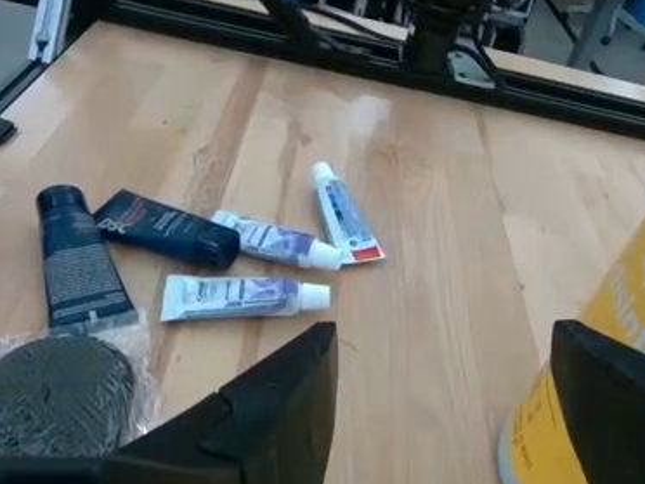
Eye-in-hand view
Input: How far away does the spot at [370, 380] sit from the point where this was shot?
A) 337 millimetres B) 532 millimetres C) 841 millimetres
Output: A
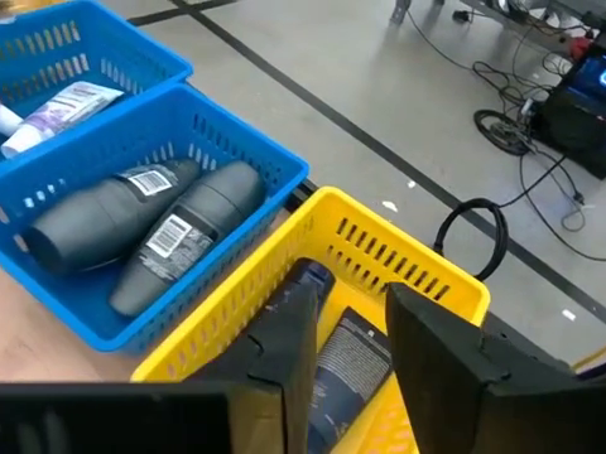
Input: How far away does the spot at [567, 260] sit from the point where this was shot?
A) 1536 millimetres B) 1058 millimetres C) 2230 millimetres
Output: A
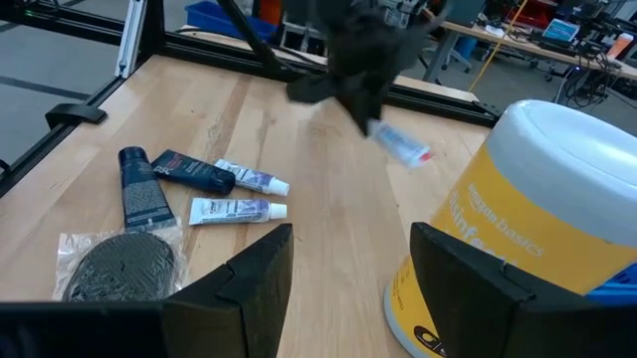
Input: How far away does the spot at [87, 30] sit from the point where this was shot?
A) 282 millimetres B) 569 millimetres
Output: B
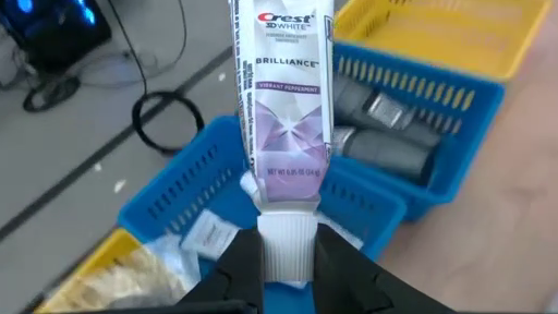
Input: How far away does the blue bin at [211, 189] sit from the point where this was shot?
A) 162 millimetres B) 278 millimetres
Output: B
